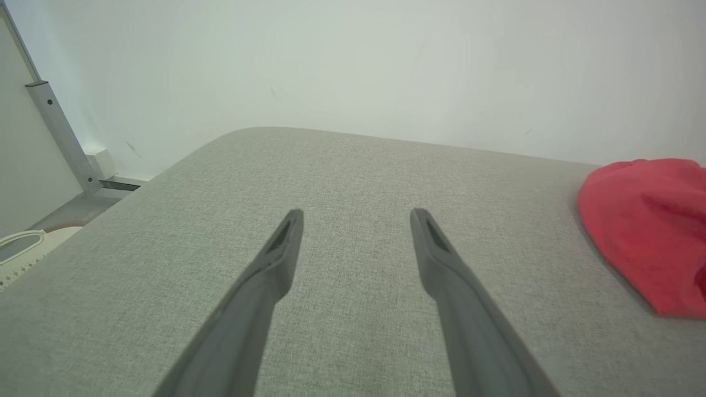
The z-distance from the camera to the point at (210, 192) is 30.3 cm.
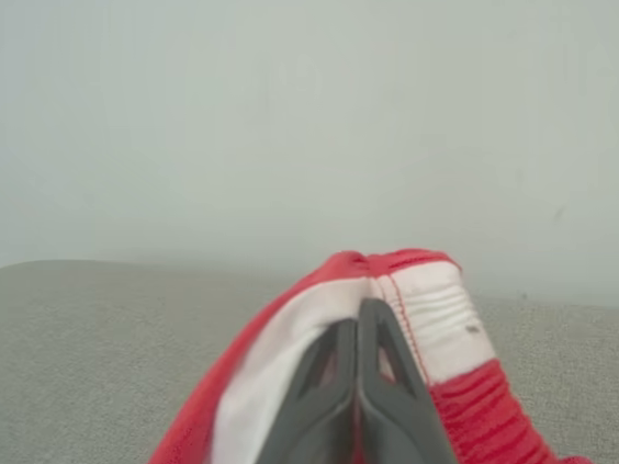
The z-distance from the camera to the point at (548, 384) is 26.3 cm.
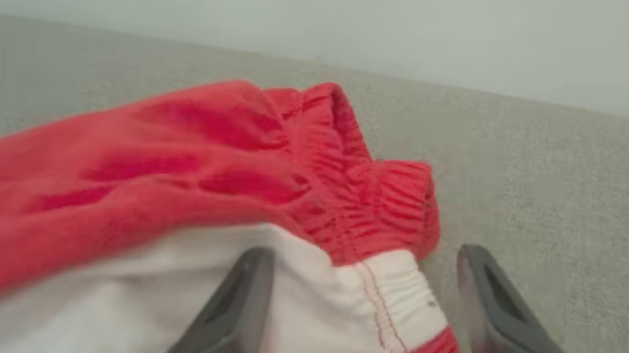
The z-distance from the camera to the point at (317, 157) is 15.3 cm.
